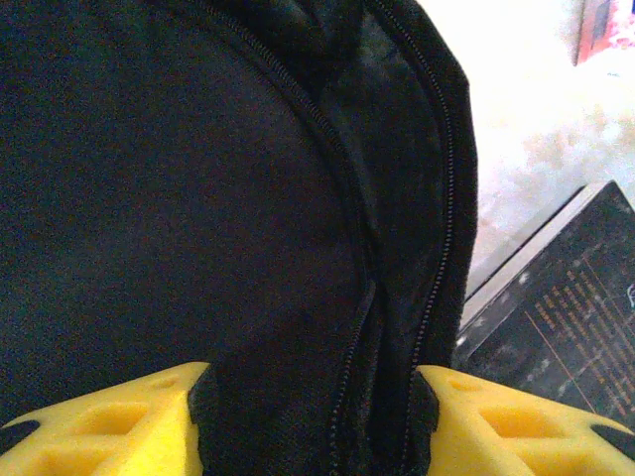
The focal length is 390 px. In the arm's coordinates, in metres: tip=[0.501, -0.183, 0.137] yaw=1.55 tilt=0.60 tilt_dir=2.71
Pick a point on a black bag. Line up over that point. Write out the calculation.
Black bag: pixel (239, 180)
Where the gripper would land: (270, 339)
Gap right in the image ≈ -0.013 m
Gap up in the image ≈ 0.064 m
Image right, in the arm's axes = (cos(yaw), sin(yaw)) = (cos(1.55), sin(1.55)) = (0.021, 1.000)
Image up, in the arm's axes = (-sin(yaw), cos(yaw)) = (-1.000, 0.021)
Move = gap right × image right + gap up × image up = -0.013 × (0.021, 1.000) + 0.064 × (-1.000, 0.021) = (-0.064, -0.012) m
Target = tip + move = (0.501, -0.183) + (-0.064, -0.012) = (0.437, -0.195) m
Distance to move = √((-0.064)² + (-0.012)²) = 0.065 m
Lined up already (within 0.02 m)? 0.065 ≥ 0.02, so no
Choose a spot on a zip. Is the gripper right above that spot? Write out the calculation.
Zip: pixel (404, 35)
Where the gripper would land: (270, 339)
Gap right in the image ≈ 0.037 m
Gap up in the image ≈ 0.106 m
Image right, in the arm's axes = (cos(yaw), sin(yaw)) = (cos(1.55), sin(1.55)) = (0.021, 1.000)
Image up, in the arm's axes = (-sin(yaw), cos(yaw)) = (-1.000, 0.021)
Move = gap right × image right + gap up × image up = 0.037 × (0.021, 1.000) + 0.106 × (-1.000, 0.021) = (-0.105, 0.039) m
Target = tip + move = (0.501, -0.183) + (-0.105, 0.039) = (0.396, -0.144) m
Distance to move = √((-0.105)² + 0.039²) = 0.112 m
Lined up (within 0.02 m)? 0.112 ≥ 0.02, so no
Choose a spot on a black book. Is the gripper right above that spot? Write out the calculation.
Black book: pixel (548, 327)
Where the gripper would land: (270, 339)
Gap right in the image ≈ 0.170 m
Gap up in the image ≈ -0.004 m
Image right, in the arm's axes = (cos(yaw), sin(yaw)) = (cos(1.55), sin(1.55)) = (0.021, 1.000)
Image up, in the arm's axes = (-sin(yaw), cos(yaw)) = (-1.000, 0.021)
Move = gap right × image right + gap up × image up = 0.170 × (0.021, 1.000) + (-0.004) × (-1.000, 0.021) = (0.008, 0.170) m
Target = tip + move = (0.501, -0.183) + (0.008, 0.170) = (0.509, -0.013) m
Distance to move = √(0.008² + 0.170²) = 0.170 m
Lined up (within 0.02 m)? 0.170 ≥ 0.02, so no
